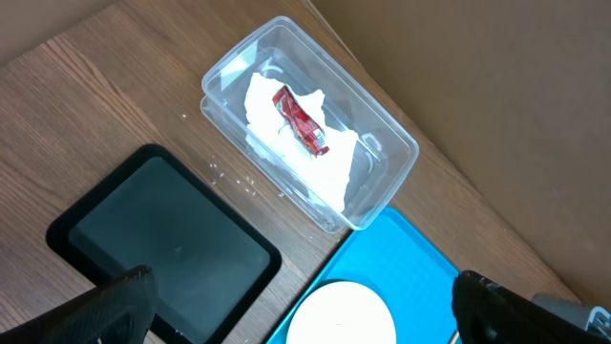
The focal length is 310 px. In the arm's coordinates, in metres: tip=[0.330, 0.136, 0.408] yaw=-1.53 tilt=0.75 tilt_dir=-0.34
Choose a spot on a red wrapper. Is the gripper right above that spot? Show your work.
Red wrapper: pixel (308, 132)
Where the gripper would land: (218, 251)
Error right in the picture ≈ 0.134 m
Error up in the picture ≈ 0.197 m
Picture right, in the arm's axes = (cos(yaw), sin(yaw)) = (cos(-1.53), sin(-1.53)) = (0.041, -0.999)
Picture up, in the arm's axes = (-sin(yaw), cos(yaw)) = (0.999, 0.041)
Move = error right × picture right + error up × picture up = 0.134 × (0.041, -0.999) + 0.197 × (0.999, 0.041) = (0.202, -0.126) m
Target = tip + move = (0.330, 0.136) + (0.202, -0.126) = (0.532, 0.010) m
Length of the move = √(0.202² + (-0.126)²) = 0.238 m
Lined up (within 0.02 m)? 0.238 ≥ 0.02, so no
